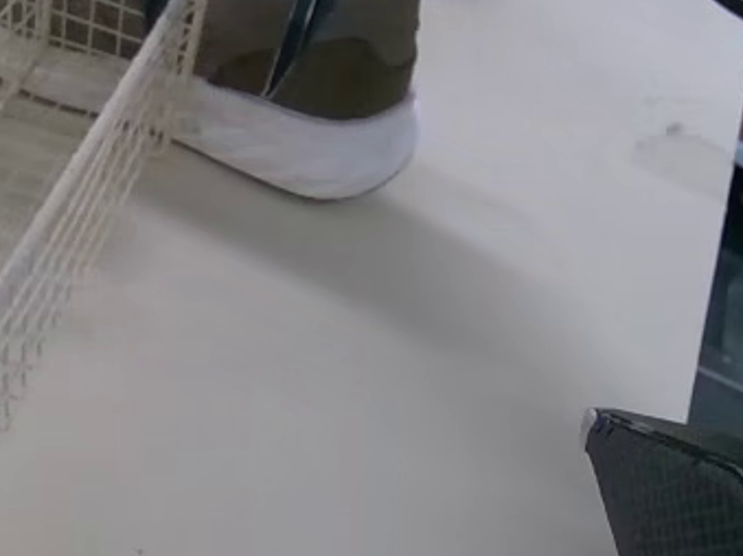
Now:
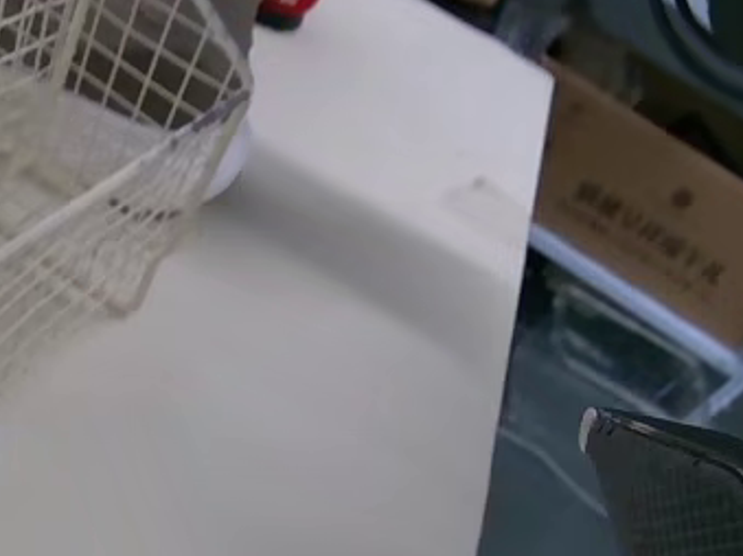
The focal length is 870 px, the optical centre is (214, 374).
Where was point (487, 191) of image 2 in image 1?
[683, 138]
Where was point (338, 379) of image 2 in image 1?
[517, 354]
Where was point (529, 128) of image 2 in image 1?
[732, 57]
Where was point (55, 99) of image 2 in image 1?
[228, 100]
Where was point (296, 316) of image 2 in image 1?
[473, 291]
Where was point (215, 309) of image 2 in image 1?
[391, 291]
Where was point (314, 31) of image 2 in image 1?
out of view
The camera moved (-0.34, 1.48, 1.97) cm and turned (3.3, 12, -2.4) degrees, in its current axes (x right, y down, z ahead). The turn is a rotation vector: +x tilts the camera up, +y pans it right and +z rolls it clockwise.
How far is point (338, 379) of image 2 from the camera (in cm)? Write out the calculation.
Same point in image 1: (517, 354)
Lens distortion: small
Corrected for the turn = (517, 354) rotated by (-3.3, -12, 2.4) degrees = (324, 412)
Disparity in y = 412 - 379 = 33 px
Pixels from centre = 412 - 374 = 38 px
Depth = (focal length × move down - pixels from centre × move ahead) / disparity = (870 × 1.48 - 38 × 1.97) / 33 = (1287.6 - 74.86) / 33 = 1212.74 / 33 = 36.7 cm
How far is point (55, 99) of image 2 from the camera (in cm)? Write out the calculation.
Same point in image 1: (228, 100)
Lens distortion: small
Corrected for the turn = (228, 100) rotated by (-3.3, -12, 2.4) degrees = (56, 147)
Disparity in y = 147 - 99 = 48 px
Pixels from centre = 147 - 374 = -227 px
Depth = (focal length × move down - pixels from centre × move ahead) / disparity = (870 × 1.48 - (-227) × 1.97) / 48 = (1287.6 - (-447.19)) / 48 = 1734.79 / 48 = 36.1 cm
